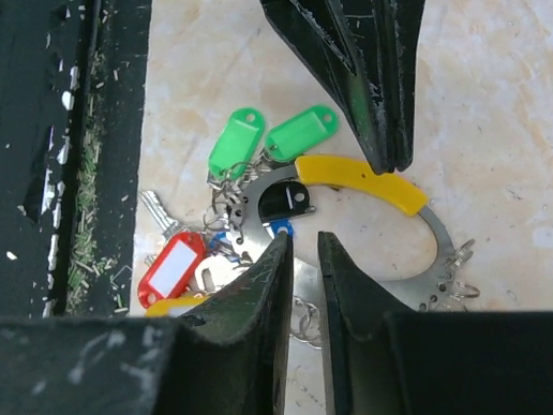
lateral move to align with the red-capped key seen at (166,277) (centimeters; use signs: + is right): -8
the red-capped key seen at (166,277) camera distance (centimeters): 23
